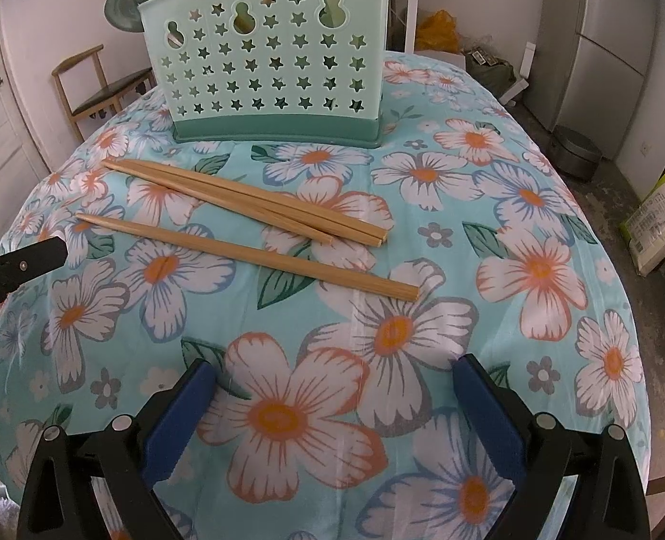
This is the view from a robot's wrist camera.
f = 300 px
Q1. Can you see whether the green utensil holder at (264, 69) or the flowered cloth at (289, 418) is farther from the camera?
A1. The green utensil holder is deeper.

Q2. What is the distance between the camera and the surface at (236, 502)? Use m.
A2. 0.071 metres, roughly.

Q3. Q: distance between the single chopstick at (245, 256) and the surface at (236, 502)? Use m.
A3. That's roughly 0.103 metres.

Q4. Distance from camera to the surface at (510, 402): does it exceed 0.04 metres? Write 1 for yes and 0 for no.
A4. 1

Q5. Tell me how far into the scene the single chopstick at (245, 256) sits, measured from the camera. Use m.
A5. The single chopstick at (245, 256) sits about 0.131 metres away.

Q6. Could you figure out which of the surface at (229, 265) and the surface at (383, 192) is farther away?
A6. My answer is the surface at (383, 192).

